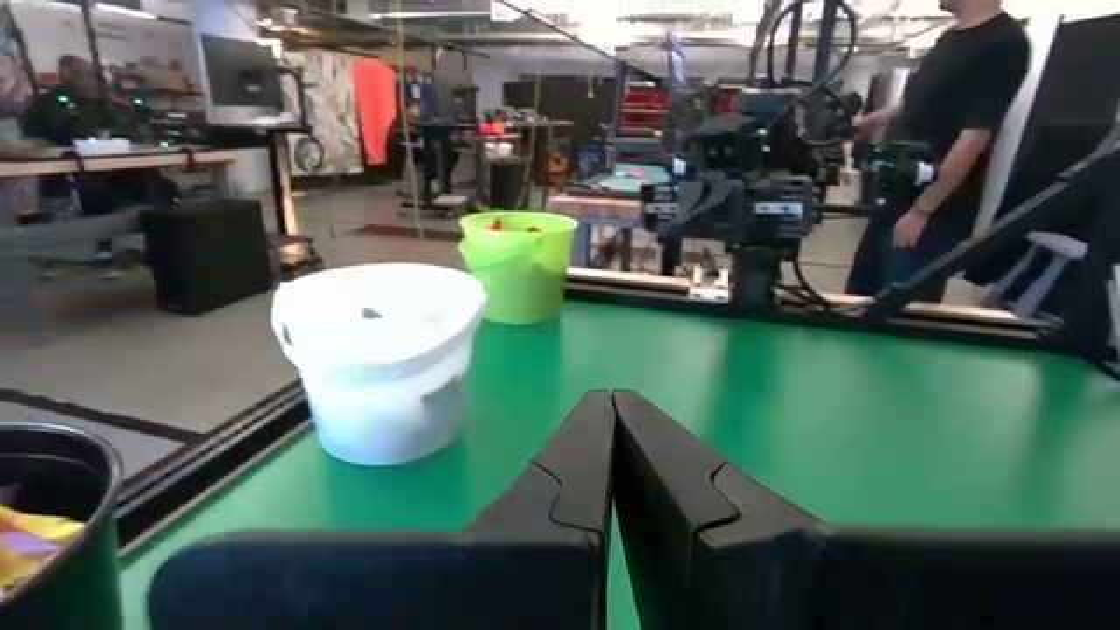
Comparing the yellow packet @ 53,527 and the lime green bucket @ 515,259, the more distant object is the lime green bucket.
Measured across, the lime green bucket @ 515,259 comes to 12.1 centimetres.
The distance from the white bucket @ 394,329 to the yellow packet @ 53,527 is 19.3 centimetres.
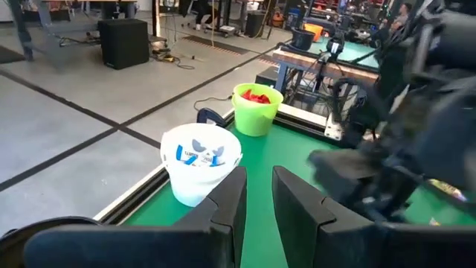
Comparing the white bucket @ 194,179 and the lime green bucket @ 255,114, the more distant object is the lime green bucket.
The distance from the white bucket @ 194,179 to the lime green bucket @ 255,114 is 31.2 centimetres.
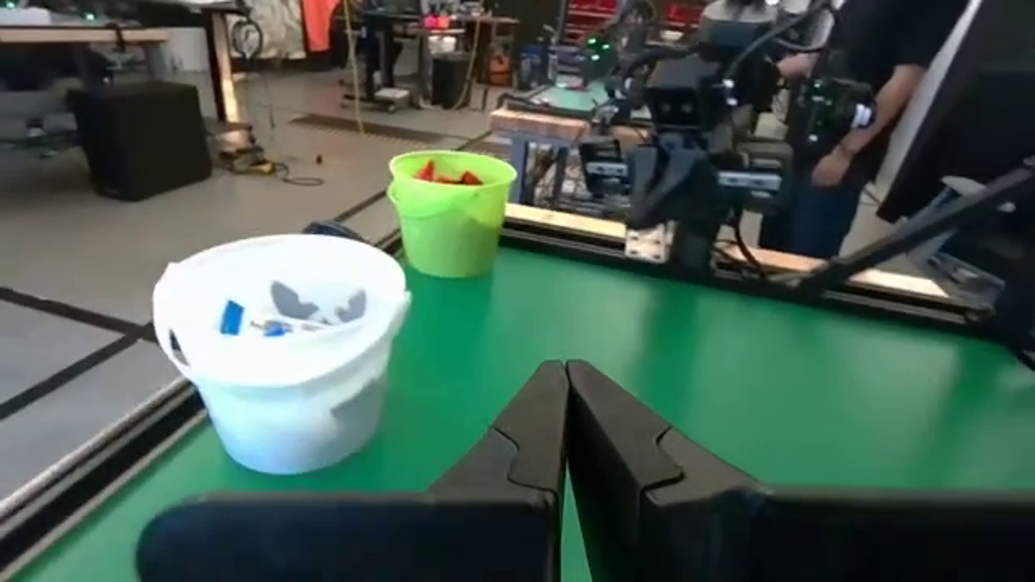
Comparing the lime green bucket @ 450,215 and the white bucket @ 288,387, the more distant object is the lime green bucket.
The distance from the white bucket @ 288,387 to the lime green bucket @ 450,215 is 30.5 centimetres.
